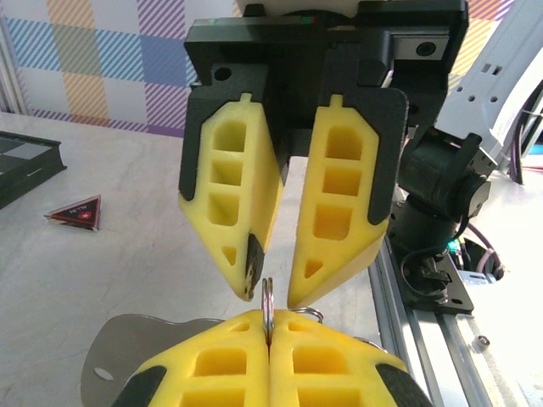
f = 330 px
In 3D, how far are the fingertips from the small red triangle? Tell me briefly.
Estimated at 0.378 m.
